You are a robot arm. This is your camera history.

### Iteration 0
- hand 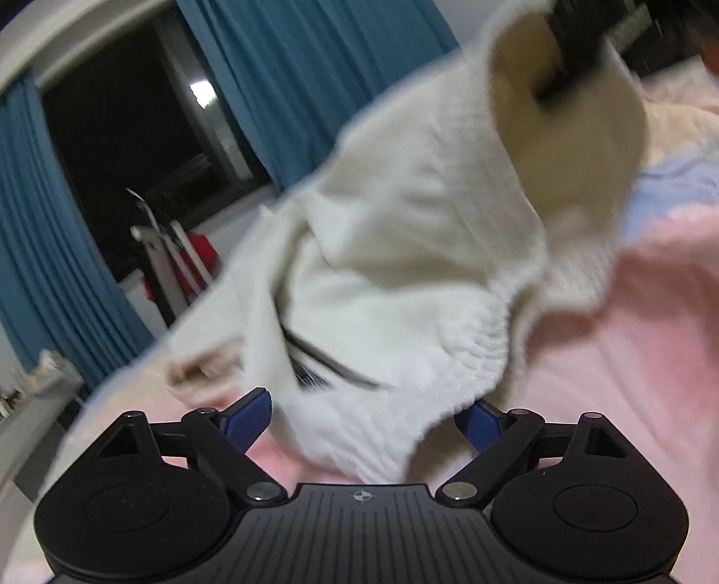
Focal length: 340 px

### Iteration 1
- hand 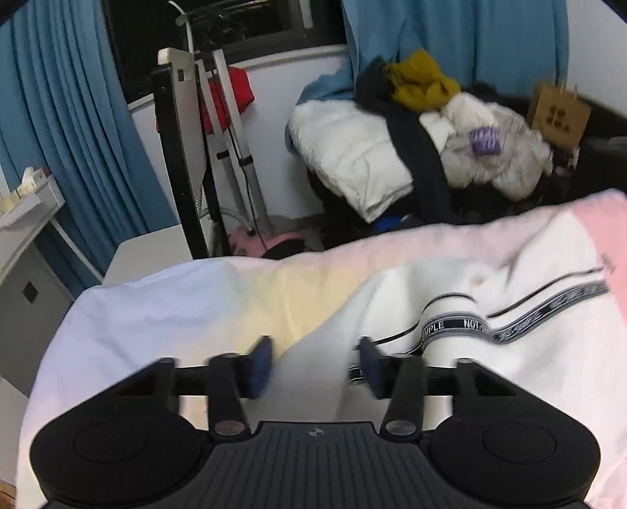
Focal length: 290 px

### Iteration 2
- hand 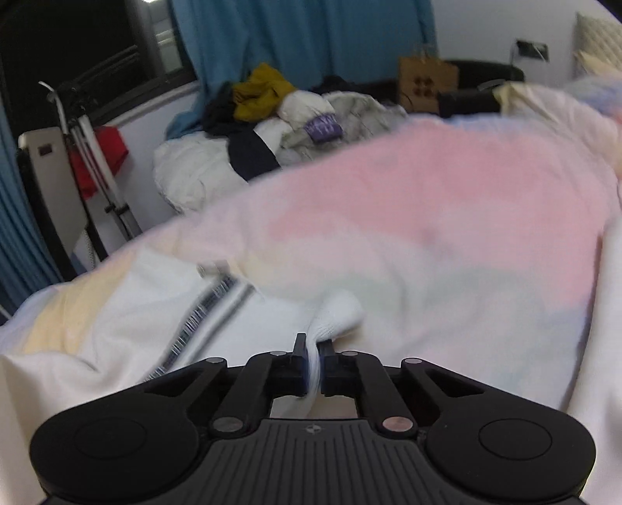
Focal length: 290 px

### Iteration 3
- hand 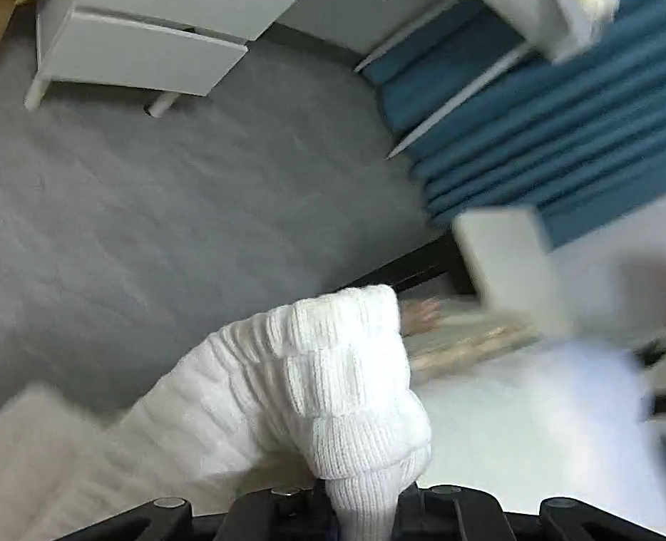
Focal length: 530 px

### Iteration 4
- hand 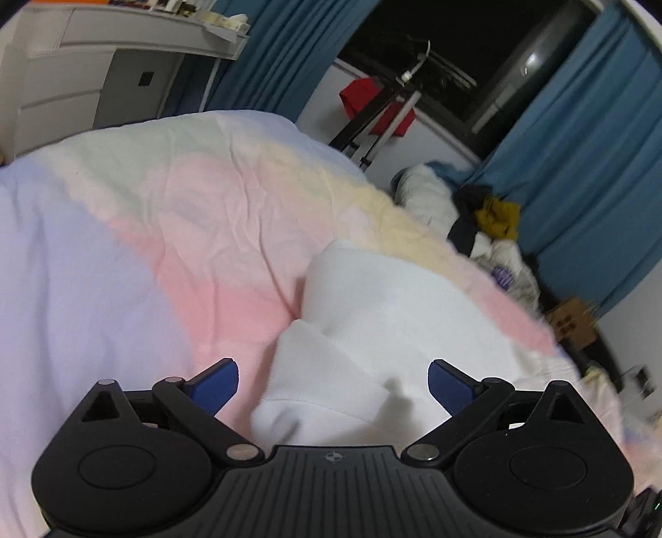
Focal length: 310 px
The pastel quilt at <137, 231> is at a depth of 0.21 metres.
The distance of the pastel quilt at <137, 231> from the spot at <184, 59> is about 1.87 metres.
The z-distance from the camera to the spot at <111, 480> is 0.04 metres.
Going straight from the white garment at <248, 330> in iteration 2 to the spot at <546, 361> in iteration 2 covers 0.16 metres.
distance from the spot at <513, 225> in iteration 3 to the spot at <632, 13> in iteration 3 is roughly 0.83 metres
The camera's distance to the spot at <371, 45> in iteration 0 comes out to 1.45 metres.
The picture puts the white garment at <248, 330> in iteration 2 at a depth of 0.15 metres.
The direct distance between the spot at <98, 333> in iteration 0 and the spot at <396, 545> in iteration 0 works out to 1.87 metres.
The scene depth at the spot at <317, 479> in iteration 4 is 0.05 metres.
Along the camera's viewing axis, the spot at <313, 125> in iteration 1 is 0.79 metres out.
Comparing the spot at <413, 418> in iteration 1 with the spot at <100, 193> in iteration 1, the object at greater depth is the spot at <100, 193> in iteration 1.
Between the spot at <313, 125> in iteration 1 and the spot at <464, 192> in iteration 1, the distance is 0.49 metres.
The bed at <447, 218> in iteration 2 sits 0.20 metres from the camera.
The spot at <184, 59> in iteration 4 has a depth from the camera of 1.31 metres.
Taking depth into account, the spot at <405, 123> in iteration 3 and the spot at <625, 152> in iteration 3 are 0.75 metres apart.
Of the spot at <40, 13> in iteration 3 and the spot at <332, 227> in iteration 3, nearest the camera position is the spot at <40, 13> in iteration 3.
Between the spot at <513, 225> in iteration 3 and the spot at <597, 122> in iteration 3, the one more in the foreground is the spot at <513, 225> in iteration 3.
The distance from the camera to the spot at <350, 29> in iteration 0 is 1.38 metres.
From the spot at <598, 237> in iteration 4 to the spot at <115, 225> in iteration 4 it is 2.17 metres.
